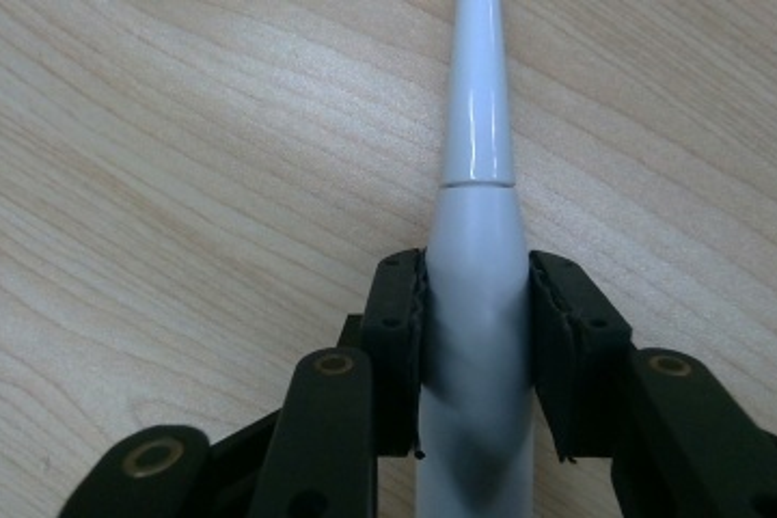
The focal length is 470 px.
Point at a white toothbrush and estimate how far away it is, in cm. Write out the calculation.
Position in the image: (475, 216)
Edges: (426, 258), (527, 258)
Apparent span = 527 - 426 = 101 px
Physical span ≈ 1.9 cm
Depth = focal length × physical span / apparent span = 470 × 1.9 / 101 = 8.8 cm
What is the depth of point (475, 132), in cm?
8.4
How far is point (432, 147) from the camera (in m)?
0.111
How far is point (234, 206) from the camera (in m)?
0.112
